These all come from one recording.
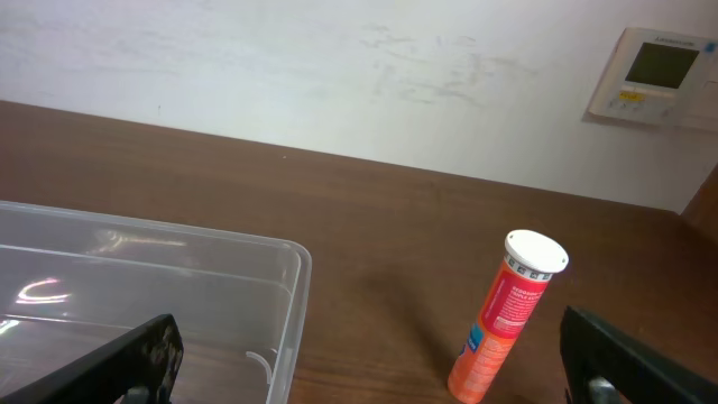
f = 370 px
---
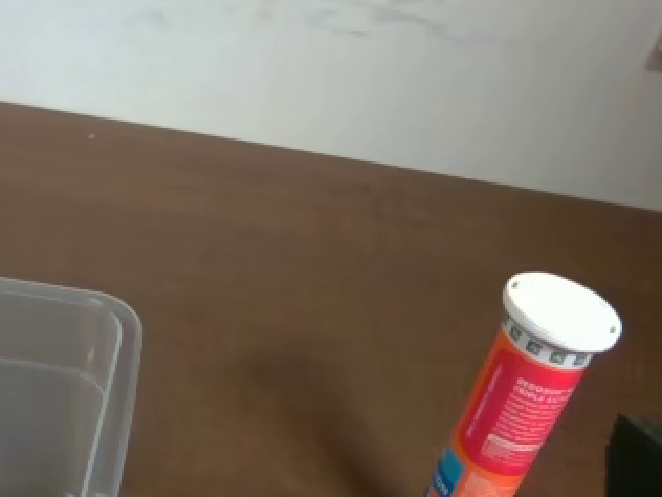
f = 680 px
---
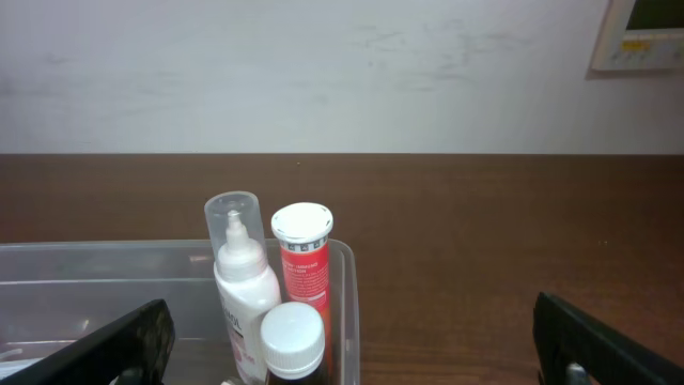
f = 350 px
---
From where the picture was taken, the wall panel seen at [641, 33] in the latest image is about 517 mm away.
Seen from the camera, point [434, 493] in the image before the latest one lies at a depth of 265 mm.
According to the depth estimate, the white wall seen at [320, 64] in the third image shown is 574 mm from the camera.
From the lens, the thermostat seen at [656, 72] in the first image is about 549 mm away.
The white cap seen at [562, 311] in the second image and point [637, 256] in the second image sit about 427 mm from each other.
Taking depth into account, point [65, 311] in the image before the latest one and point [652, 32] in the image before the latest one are 579 mm apart.
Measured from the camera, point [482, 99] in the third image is 587 mm away.
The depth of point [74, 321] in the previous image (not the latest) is 230 mm.
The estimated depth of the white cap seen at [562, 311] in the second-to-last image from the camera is 221 mm.
